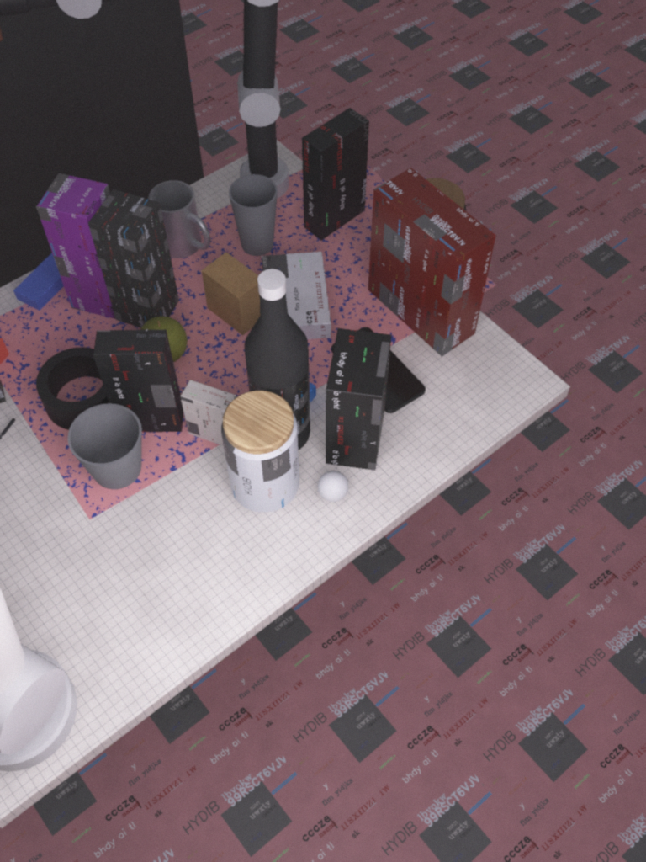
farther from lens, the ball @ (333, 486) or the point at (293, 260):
The point at (293, 260)
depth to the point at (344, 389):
3.6 feet
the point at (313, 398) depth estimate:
4.3 feet
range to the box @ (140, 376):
3.8 feet
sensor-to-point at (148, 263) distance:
4.1 feet
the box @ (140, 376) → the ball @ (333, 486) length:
0.9 feet
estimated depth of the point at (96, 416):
3.9 feet
